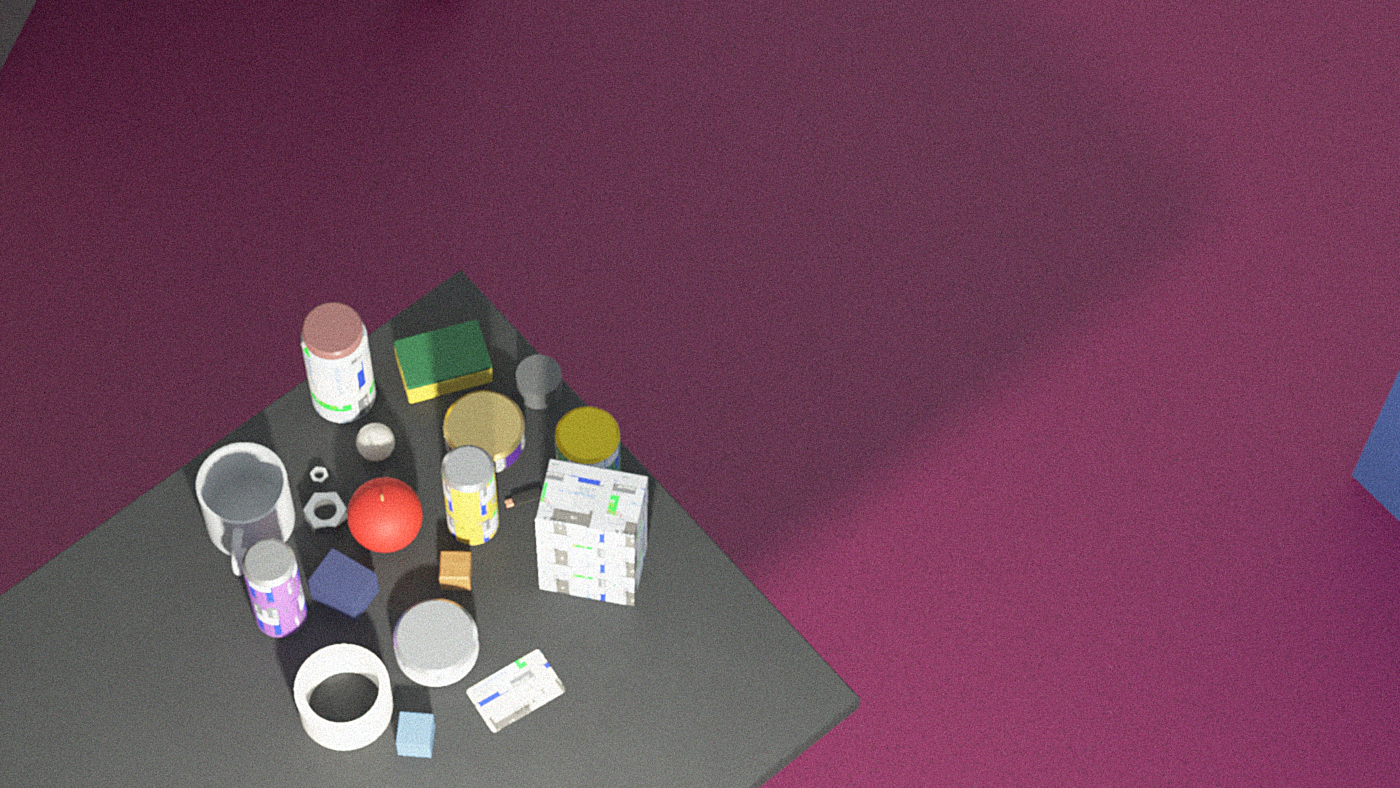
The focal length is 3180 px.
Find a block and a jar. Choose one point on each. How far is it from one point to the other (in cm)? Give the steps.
Block: pixel (415, 734), depth ≈ 317.1 cm
Jar: pixel (338, 362), depth ≈ 324.8 cm
Offset across the image ≈ 38.2 cm
Depth offset = 324.8 - 317.1 = 7.7 cm
Distance = √(offset across the image² + depth offset²) = √(38.2² + 7.7²) = 39.0 cm
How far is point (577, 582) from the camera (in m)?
3.25
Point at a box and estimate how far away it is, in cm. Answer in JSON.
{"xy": [592, 532], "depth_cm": 313.6}
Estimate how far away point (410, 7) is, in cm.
467.5
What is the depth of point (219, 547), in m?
3.29
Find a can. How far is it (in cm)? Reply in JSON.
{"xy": [274, 587], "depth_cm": 313.9}
